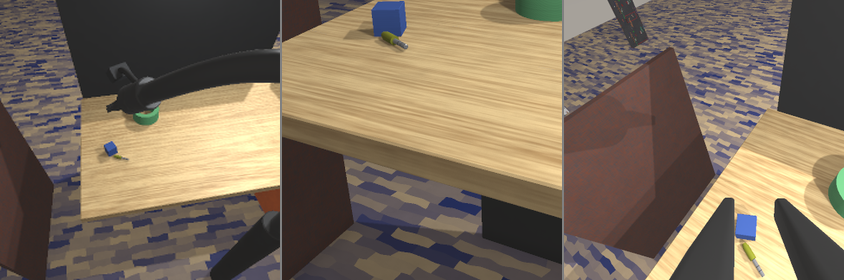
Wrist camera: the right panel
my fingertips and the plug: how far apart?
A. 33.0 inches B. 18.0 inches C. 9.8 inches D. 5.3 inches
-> C.
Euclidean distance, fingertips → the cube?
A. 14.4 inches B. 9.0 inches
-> B.
